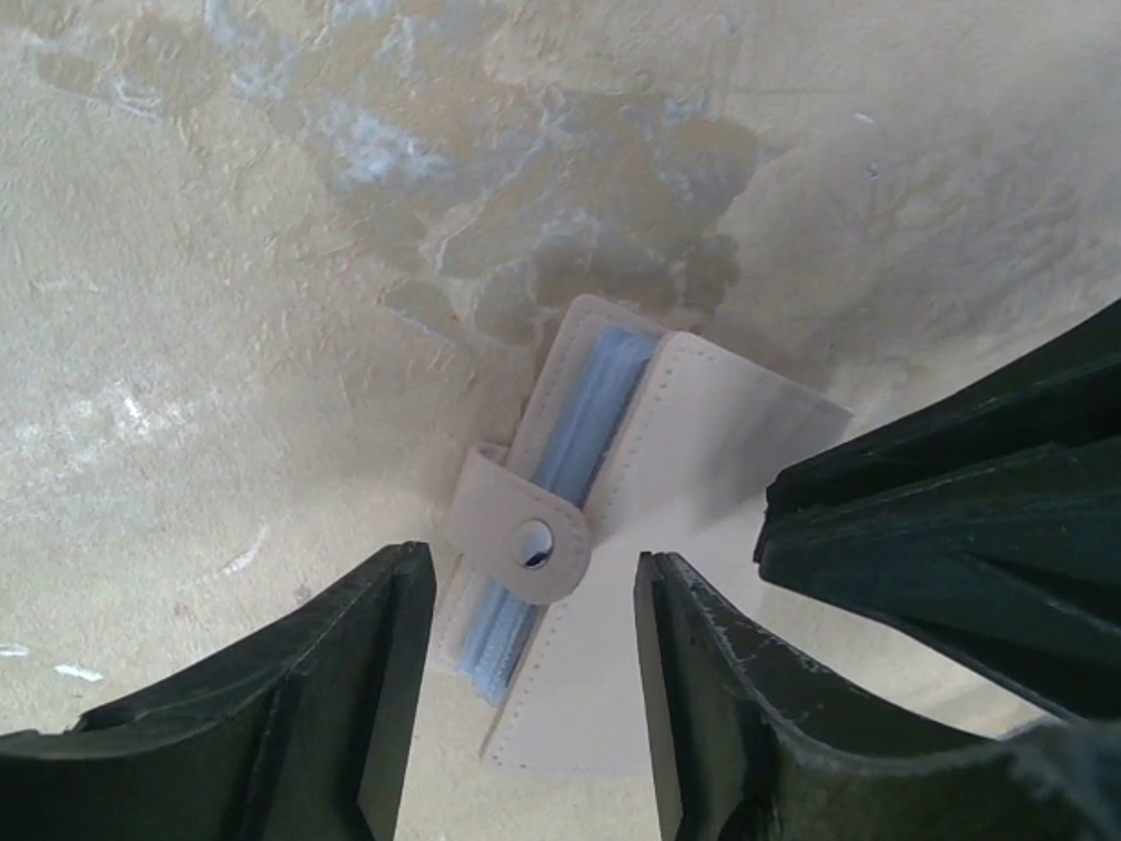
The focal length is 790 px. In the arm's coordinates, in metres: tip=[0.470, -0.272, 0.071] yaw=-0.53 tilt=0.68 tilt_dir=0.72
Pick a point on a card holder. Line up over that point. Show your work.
Card holder: at (719, 421)
Spot straight below the gripper: (520, 540)
Offset right in the image ≈ 0.044 m
Offset up in the image ≈ 0.022 m
Image right, in the arm's axes = (cos(yaw), sin(yaw)) = (cos(-0.53), sin(-0.53)) = (0.863, -0.506)
Image up, in the arm's axes = (-sin(yaw), cos(yaw)) = (0.506, 0.863)
Move = offset right × image right + offset up × image up = 0.044 × (0.863, -0.506) + 0.022 × (0.506, 0.863) = (0.049, -0.003) m
New position = tip + move = (0.470, -0.272) + (0.049, -0.003) = (0.519, -0.275) m
Distance to move = √(0.049² + (-0.003)²) = 0.049 m
Lined up to begin with (within 0.02 m)? 0.049 ≥ 0.02, so no
